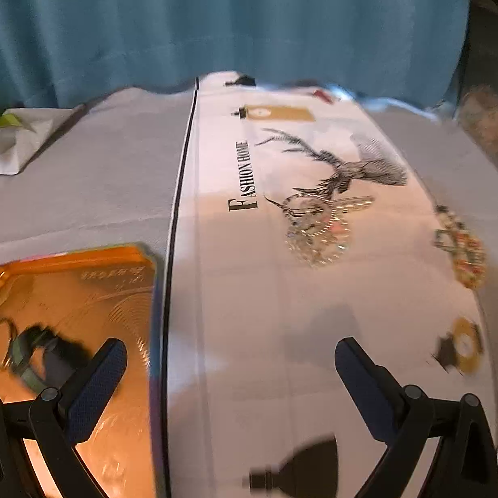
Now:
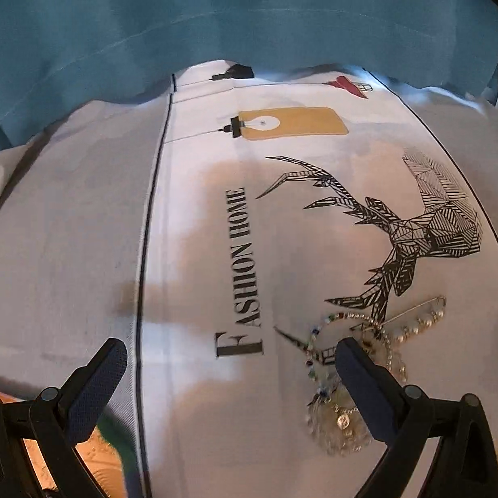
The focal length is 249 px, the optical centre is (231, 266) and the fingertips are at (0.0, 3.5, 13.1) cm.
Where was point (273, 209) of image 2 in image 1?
[264, 151]
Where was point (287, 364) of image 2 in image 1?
[272, 214]
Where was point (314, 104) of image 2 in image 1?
[296, 105]
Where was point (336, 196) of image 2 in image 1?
[302, 148]
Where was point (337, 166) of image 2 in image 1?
[305, 136]
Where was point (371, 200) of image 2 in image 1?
[324, 151]
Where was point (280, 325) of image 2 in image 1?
[267, 196]
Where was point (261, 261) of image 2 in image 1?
[256, 171]
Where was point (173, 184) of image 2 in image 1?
[201, 137]
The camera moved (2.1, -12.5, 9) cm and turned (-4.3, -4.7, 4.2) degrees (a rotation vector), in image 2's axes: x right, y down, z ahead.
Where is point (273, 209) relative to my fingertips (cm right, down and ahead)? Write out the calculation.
Same point in image 1: (264, 151)
Lens distortion: too large to triangulate
Depth: about 17.6 cm
Right of the camera: about 3.1 cm
Down from the camera: about -4.2 cm
Offset = (right, down, depth) - fingertips = (3.1, -4.2, 17.6) - (0.0, 3.5, 13.1) = (3.1, -7.7, 4.5) cm
Would closing now pinch that exact spot? no
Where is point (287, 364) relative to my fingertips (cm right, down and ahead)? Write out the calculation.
Same point in image 1: (272, 214)
Lens distortion: small
With the camera's turn undone = (272, 214) rotated by (4.3, 4.7, -4.2) degrees = (290, 189)
Parallax in y = 189 - 364 = -175 px
Pixels from centre = 189 - 266 = -77 px
Depth = (focal length * move down - pixels from centre * move ahead) / parallax = (249 * (-12.5) - (-77) * 9) / (-175) = (-3112.5 - (-693)) / (-175) = -2419.5 / (-175) = 13.8 cm
Right of the camera: about 3.4 cm
Down from the camera: about 5.8 cm
Offset = (right, down, depth) - fingertips = (3.4, 5.8, 13.8) - (0.0, 3.5, 13.1) = (3.4, 2.3, 0.7) cm
Would closing now pinch that exact spot? no
